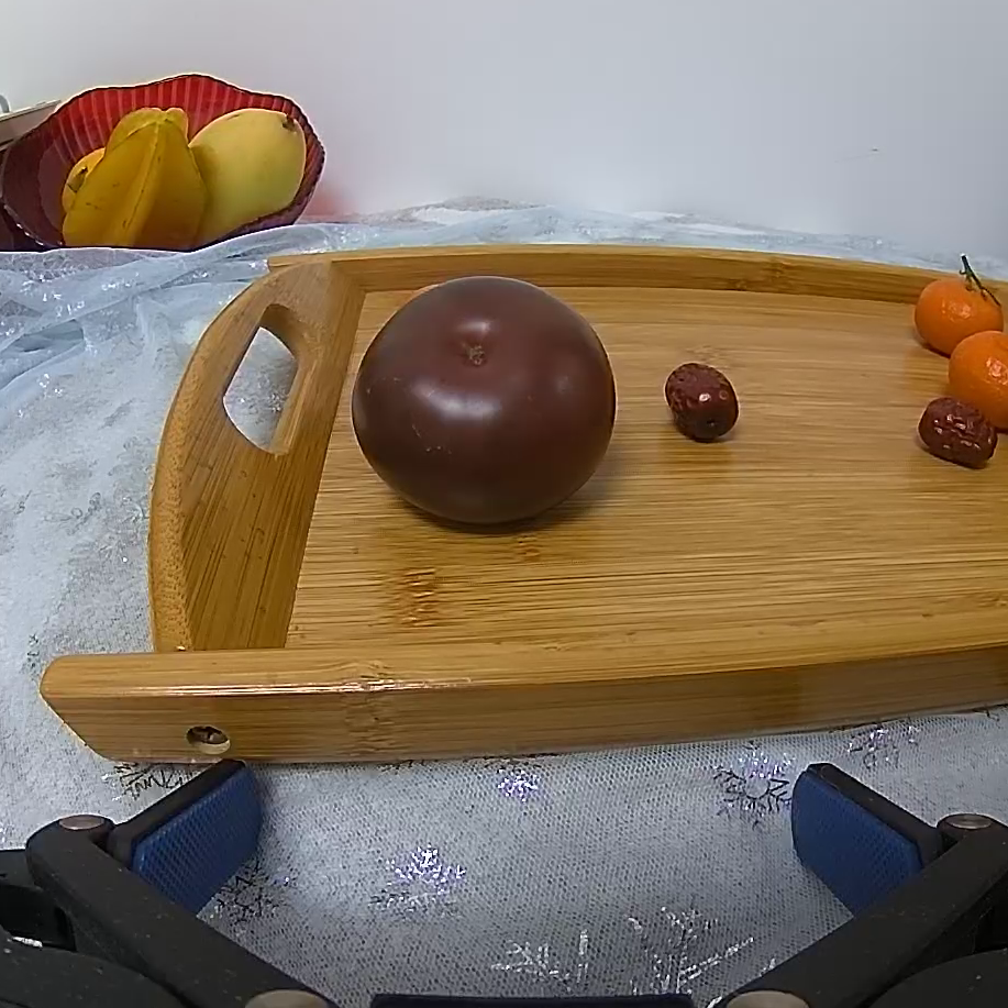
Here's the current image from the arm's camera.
[INFO] the dark purple fruit at [484, 400] span across: 6.3cm
[INFO] camera range to the dark purple fruit at [484, 400]: 18.0cm
